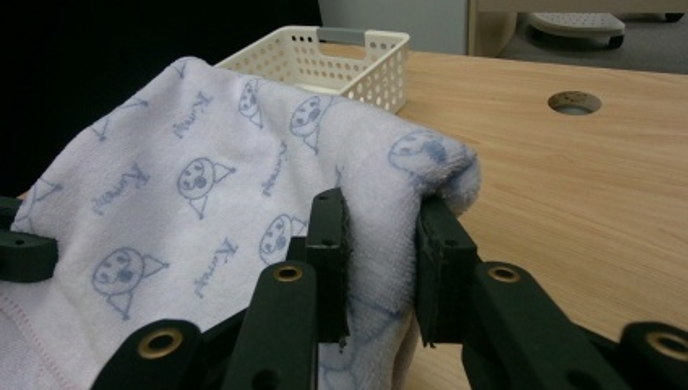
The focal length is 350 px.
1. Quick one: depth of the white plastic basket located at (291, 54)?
approx. 20.1 inches
